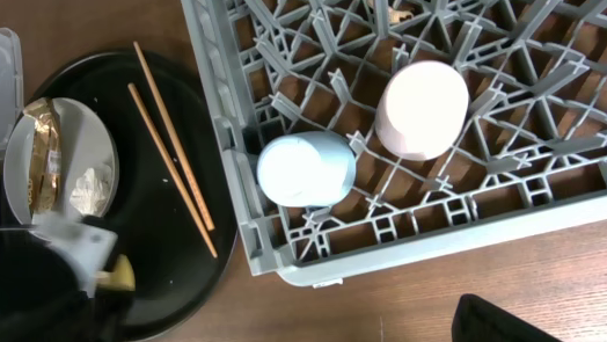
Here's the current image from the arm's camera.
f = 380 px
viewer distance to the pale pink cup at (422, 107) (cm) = 27.1
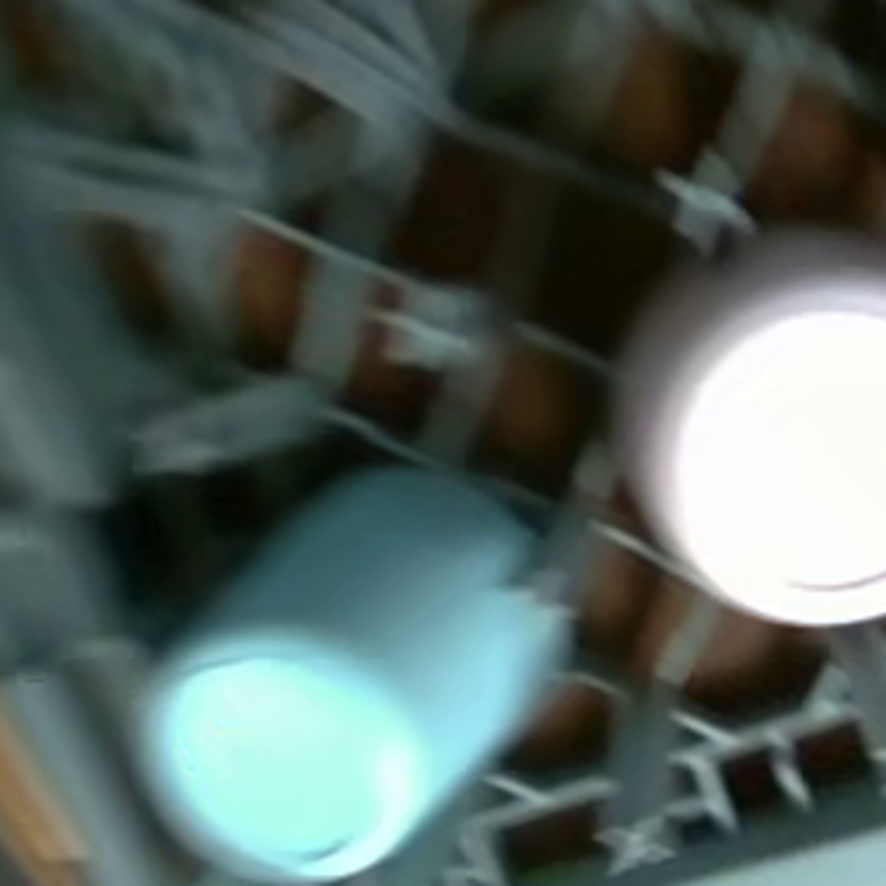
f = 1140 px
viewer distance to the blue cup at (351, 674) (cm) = 21.0
